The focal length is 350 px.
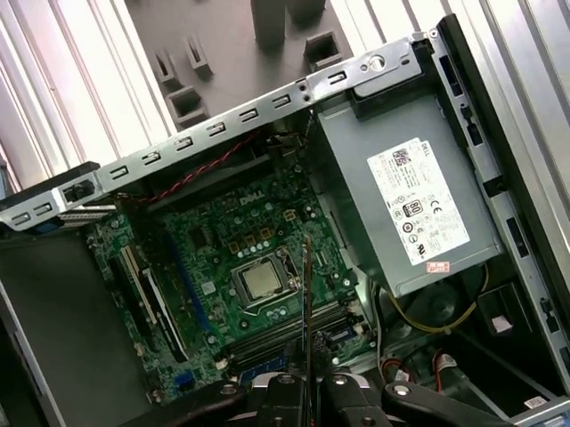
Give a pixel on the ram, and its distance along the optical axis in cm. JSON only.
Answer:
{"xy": [281, 338], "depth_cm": 37.6}

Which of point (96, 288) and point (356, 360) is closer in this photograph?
point (96, 288)

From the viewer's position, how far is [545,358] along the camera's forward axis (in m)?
0.239

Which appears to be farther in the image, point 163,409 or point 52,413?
point 52,413

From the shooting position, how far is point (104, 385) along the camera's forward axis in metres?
0.310

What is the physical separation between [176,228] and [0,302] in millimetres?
172

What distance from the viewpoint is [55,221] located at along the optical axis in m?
0.244

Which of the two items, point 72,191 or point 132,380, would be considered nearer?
point 72,191

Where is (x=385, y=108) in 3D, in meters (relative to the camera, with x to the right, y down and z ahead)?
(0.066, -0.071, 0.230)

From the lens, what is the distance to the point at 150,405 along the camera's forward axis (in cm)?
36.4

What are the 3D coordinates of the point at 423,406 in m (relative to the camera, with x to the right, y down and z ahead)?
(0.038, 0.052, 0.096)

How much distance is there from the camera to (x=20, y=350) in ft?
0.735

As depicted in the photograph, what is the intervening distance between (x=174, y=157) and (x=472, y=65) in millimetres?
193

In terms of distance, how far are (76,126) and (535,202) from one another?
0.517 m

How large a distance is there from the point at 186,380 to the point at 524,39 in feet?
1.721

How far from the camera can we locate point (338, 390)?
10.6 cm

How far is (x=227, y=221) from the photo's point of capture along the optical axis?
37.6 centimetres

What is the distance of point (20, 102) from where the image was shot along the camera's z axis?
1.264ft
